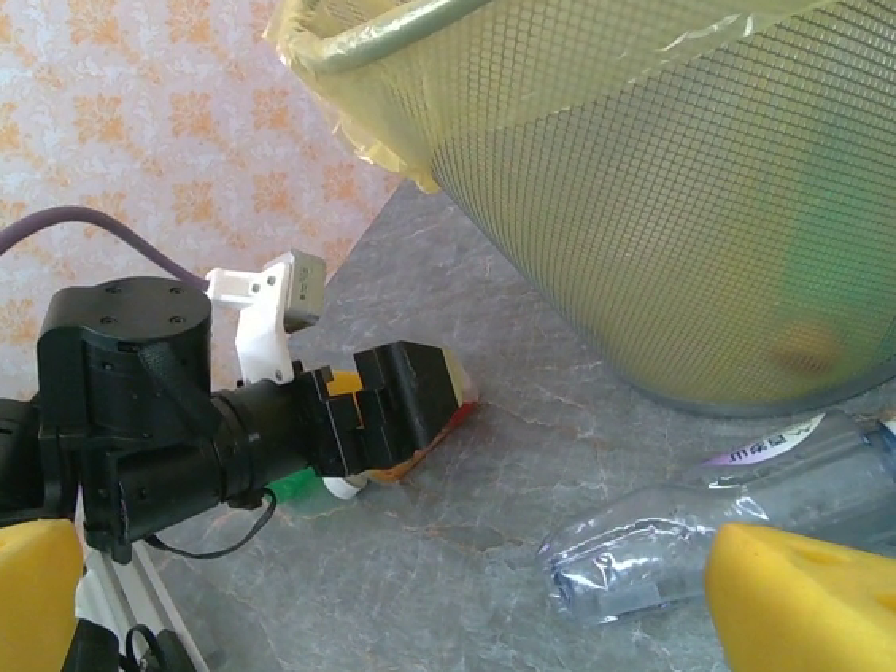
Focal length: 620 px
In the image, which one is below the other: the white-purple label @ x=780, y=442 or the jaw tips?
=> The jaw tips.
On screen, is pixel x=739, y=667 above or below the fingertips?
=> Below.
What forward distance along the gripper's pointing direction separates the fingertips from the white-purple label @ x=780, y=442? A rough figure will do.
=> 15 cm.
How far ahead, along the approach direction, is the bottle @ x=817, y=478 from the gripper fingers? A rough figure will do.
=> 13 cm.
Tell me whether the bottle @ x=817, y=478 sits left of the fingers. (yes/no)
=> No.
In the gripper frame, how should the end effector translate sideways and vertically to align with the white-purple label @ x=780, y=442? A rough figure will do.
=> Right by 17 cm and down by 9 cm.
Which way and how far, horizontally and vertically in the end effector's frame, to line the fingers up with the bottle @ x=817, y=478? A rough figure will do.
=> Right by 17 cm and down by 10 cm.
